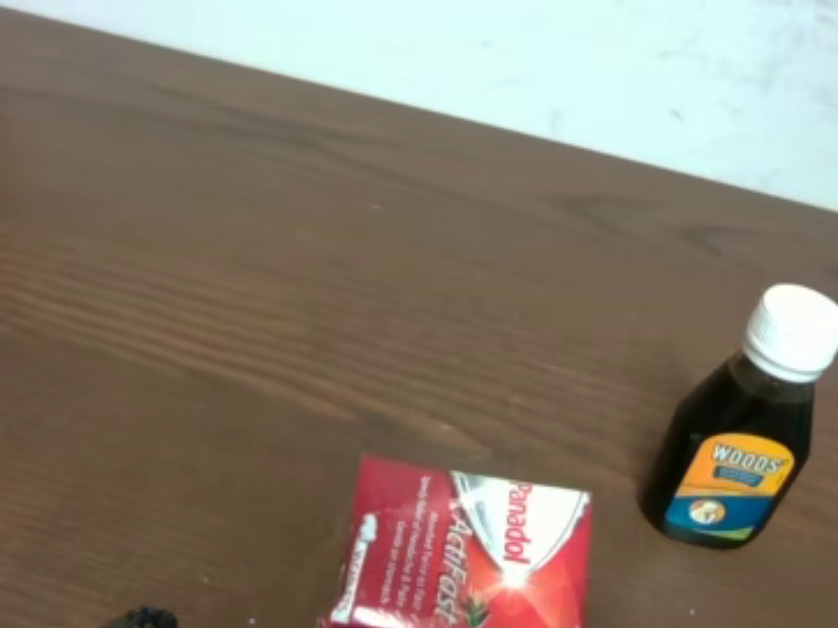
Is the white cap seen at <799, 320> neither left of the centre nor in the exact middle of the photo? Yes
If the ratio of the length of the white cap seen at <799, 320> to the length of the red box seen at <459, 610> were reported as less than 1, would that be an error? No
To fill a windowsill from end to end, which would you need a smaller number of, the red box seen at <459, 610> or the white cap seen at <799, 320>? The red box
